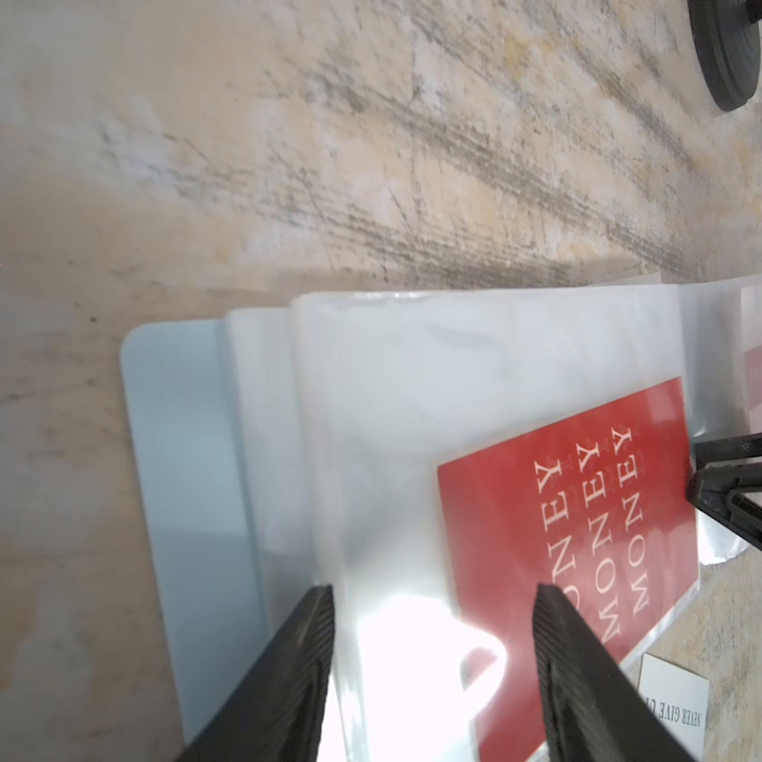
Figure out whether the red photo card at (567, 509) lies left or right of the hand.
right
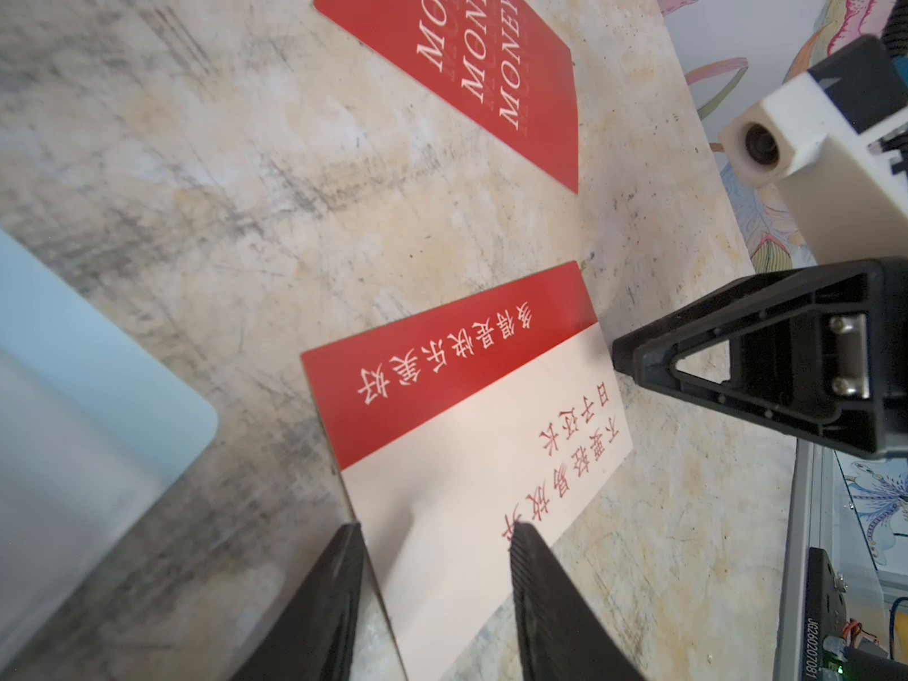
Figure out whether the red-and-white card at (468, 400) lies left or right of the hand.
right
